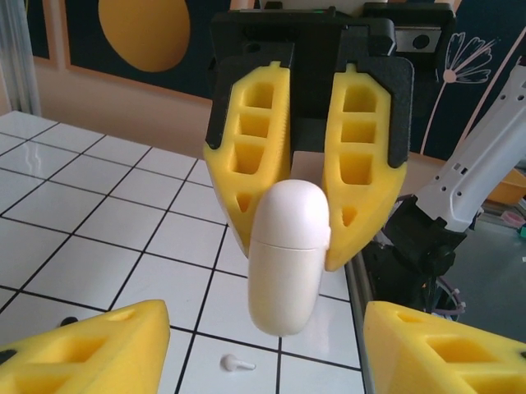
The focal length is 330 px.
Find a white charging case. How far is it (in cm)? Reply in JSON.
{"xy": [286, 262], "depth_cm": 8.5}
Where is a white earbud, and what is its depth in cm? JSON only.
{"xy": [236, 361], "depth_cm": 34.7}
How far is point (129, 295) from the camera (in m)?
0.39
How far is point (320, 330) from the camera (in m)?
0.41
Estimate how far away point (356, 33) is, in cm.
11.7
